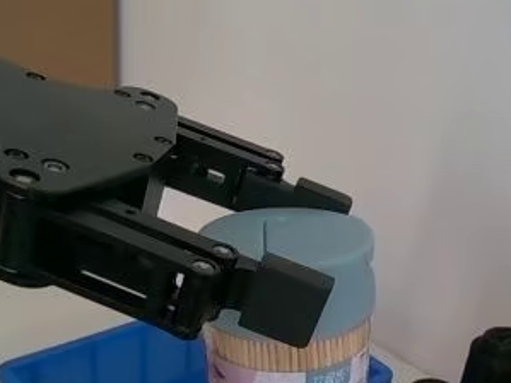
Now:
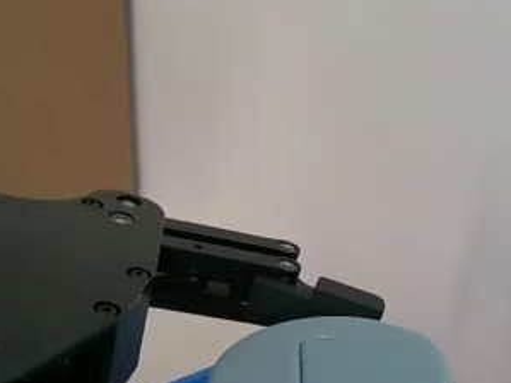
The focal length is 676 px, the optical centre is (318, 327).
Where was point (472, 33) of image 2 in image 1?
[441, 4]
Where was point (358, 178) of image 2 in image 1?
[332, 137]
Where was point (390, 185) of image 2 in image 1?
[361, 144]
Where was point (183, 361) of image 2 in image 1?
hidden
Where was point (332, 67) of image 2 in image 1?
[311, 31]
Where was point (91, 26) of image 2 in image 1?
out of view
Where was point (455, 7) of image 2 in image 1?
out of view
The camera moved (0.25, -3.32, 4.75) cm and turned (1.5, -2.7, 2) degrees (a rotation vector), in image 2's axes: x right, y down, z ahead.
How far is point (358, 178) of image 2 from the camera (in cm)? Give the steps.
Match in image 1: (332, 137)
Lens distortion: small
With the camera's turn undone = (332, 137) rotated by (-1.5, 2.7, -2) degrees = (357, 155)
Disparity in y = 155 - 178 = -23 px
Pixels from centre = 155 - 327 = -172 px
Depth = (focal length * move down - pixels from centre * move ahead) / disparity = (676 * (-3.32) - (-172) * 4.75) / (-23) = (-2244.32 - (-817)) / (-23) = -1427.32 / (-23) = 62.1 cm
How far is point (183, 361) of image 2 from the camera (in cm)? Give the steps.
Match in image 1: hidden, so can't triangulate
Depth ~ 67.4 cm
